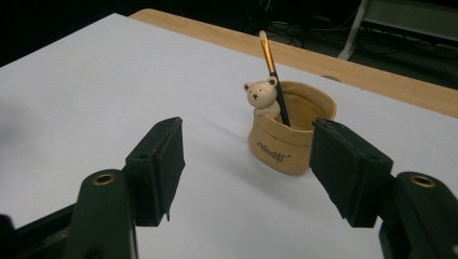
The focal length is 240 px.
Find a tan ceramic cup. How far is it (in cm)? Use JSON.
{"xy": [279, 142], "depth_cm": 22.9}
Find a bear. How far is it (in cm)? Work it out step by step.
Position in the image: (261, 90)
Edges: (260, 81), (263, 114)
Apparent span = √((263 - 260)² + (114 - 81)²) = 33 px
True span ≈ 3.1 cm
Distance from the camera = focal length · true span / apparent span = 240 · 3.1 / 33 = 22.5 cm
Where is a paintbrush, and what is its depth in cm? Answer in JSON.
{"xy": [265, 42], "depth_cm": 24.2}
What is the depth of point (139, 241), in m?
0.231
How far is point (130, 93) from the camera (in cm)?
38.3
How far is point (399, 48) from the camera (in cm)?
175.7
